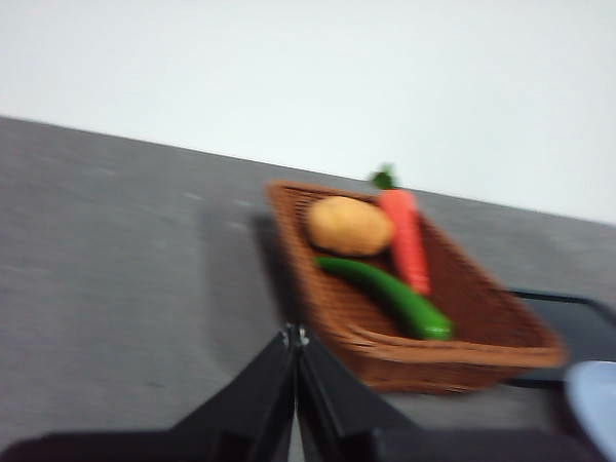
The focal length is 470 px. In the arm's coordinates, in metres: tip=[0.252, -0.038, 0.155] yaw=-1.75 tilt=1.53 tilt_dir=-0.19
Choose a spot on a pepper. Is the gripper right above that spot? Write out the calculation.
Pepper: pixel (387, 295)
Where the gripper would land: below the image
Offset right in the image ≈ 0.111 m
Offset up in the image ≈ 0.253 m
Image right, in the arm's axes = (cos(yaw), sin(yaw)) = (cos(-1.75), sin(-1.75)) = (-0.178, -0.984)
Image up, in the arm's axes = (-sin(yaw), cos(yaw)) = (0.984, -0.178)
Move = offset right × image right + offset up × image up = 0.111 × (-0.178, -0.984) + 0.253 × (0.984, -0.178) = (0.229, -0.154) m
New position = tip + move = (0.252, -0.038) + (0.229, -0.154) = (0.481, -0.192) m
Distance to move = √(0.229² + (-0.154)²) = 0.276 m
Lined up (within 0.02 m)? 0.276 ≥ 0.02, so no
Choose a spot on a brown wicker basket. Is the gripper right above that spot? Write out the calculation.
Brown wicker basket: pixel (492, 354)
Where the gripper would land: below the image
Offset right in the image ≈ 0.157 m
Offset up in the image ≈ 0.150 m
Image right, in the arm's axes = (cos(yaw), sin(yaw)) = (cos(-1.75), sin(-1.75)) = (-0.178, -0.984)
Image up, in the arm's axes = (-sin(yaw), cos(yaw)) = (0.984, -0.178)
Move = offset right × image right + offset up × image up = 0.157 × (-0.178, -0.984) + 0.150 × (0.984, -0.178) = (0.120, -0.181) m
New position = tip + move = (0.252, -0.038) + (0.120, -0.181) = (0.372, -0.219) m
Distance to move = √(0.120² + (-0.181)²) = 0.217 m
Lined up (within 0.02 m)? 0.217 ≥ 0.02, so no
